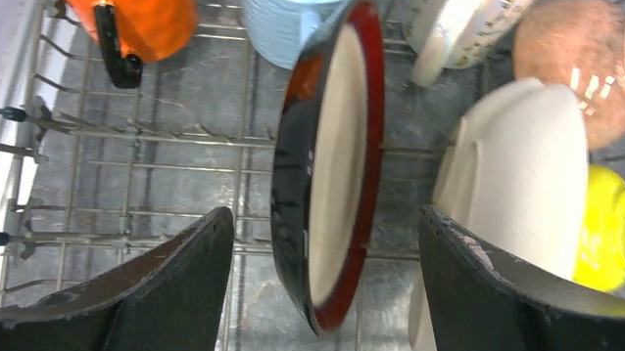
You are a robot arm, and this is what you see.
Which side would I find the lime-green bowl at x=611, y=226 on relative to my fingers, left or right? Right
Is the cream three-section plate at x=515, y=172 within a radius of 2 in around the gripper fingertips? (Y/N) N
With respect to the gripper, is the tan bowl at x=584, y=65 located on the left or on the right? Right
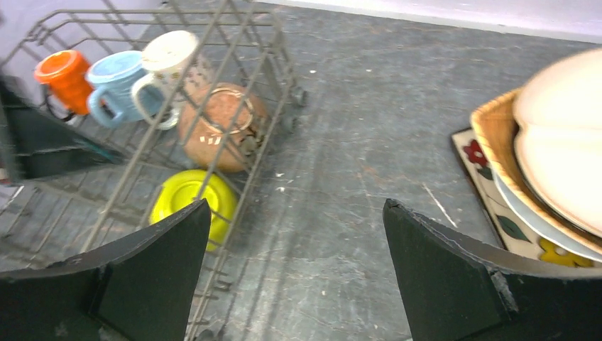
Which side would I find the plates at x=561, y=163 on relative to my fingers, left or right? Right
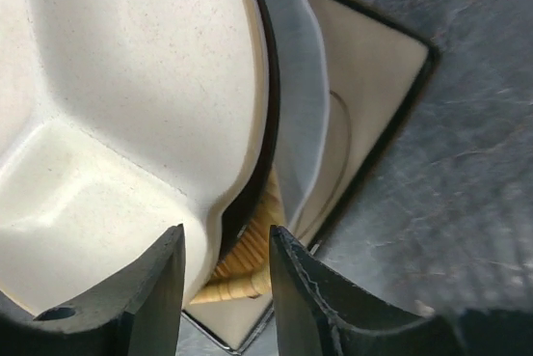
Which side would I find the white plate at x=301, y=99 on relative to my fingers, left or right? Right
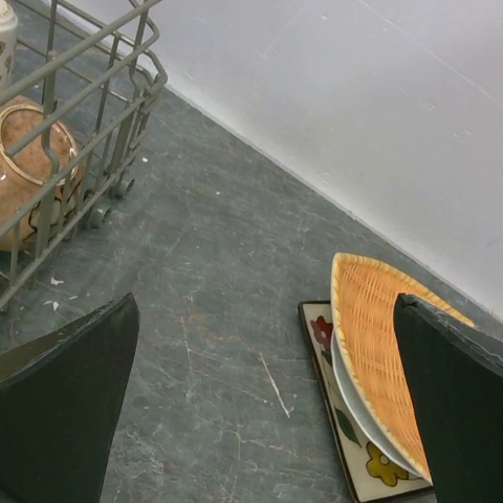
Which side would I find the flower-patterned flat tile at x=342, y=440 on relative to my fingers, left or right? Right
